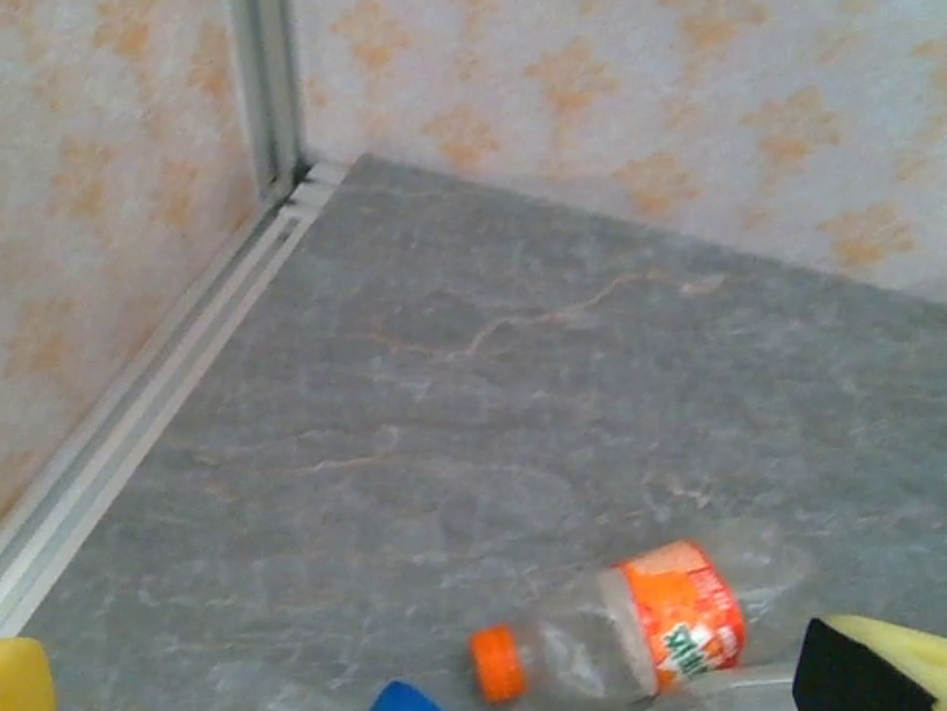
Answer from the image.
With y growing downward, would a filter keeping objects whose y is smaller than the y of the orange-labelled bottle at (677, 615) keep the rail at (132, 460)?
=> yes
Would the centre of the photo get closer to the orange-labelled bottle at (677, 615) if the orange-labelled bottle at (677, 615) were nudged slightly rightward?
=> no
If the image centre were the origin and the x-axis pointed left, would the orange-labelled bottle at (677, 615)'s x value be positive or negative?
=> negative
